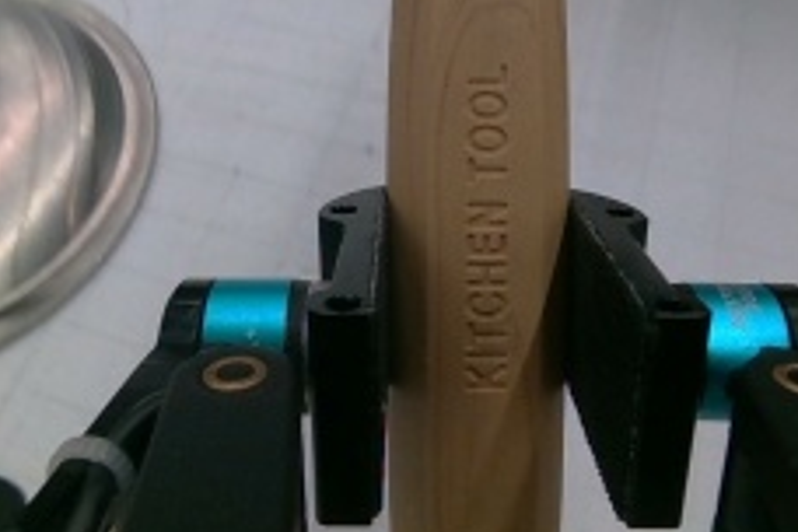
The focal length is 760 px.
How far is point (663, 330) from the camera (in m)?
0.067
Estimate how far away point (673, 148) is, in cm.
23.9
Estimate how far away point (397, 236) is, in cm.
8.9
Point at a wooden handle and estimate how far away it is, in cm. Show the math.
Location: (477, 92)
Opposite edges: (393, 217), (561, 217)
Apparent size = 561 - 393 = 168 px
Actual size ≈ 1.9 cm
Depth = focal length · actual size / apparent size = 760 · 1.9 / 168 = 8.6 cm
